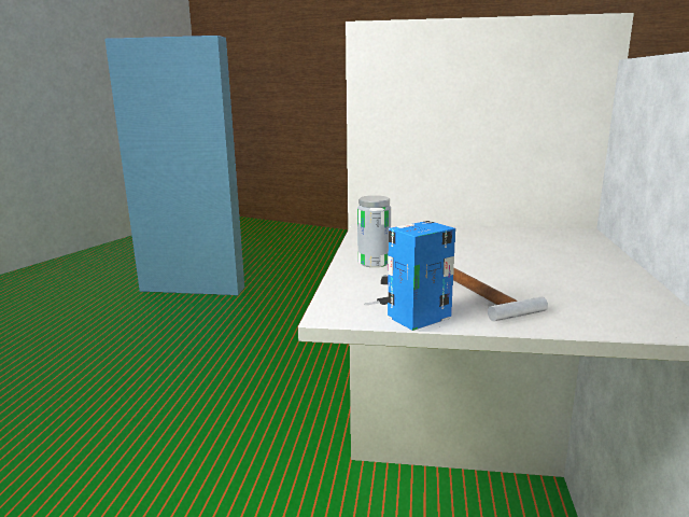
the box at <420, 274> distance from viewpoint (mm): 887
depth of the hammer at <496, 297> (mm): 995
more distant: pixel <201, 376> or pixel <376, 237>: pixel <201, 376>
distance from camera to the jar at <374, 231> (mm): 1194
the box at <420, 274> to the jar at <374, 231> dist (mm): 324
pixel <122, 485> depth estimate (mm): 1771
pixel <410, 252> distance from lens (mm): 876
the hammer at <496, 297> / pixel <443, 266> distance (mm): 152
